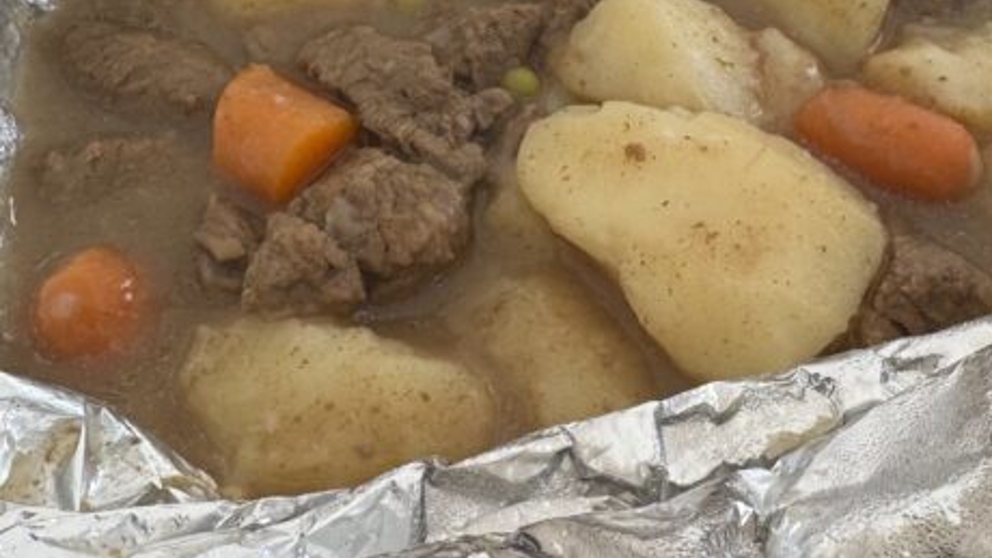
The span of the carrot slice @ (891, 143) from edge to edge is 1.5 cm.
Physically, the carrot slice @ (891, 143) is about 3.3 cm in length.
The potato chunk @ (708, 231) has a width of 3.6 cm.
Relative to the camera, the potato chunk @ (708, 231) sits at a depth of 37.7 cm.
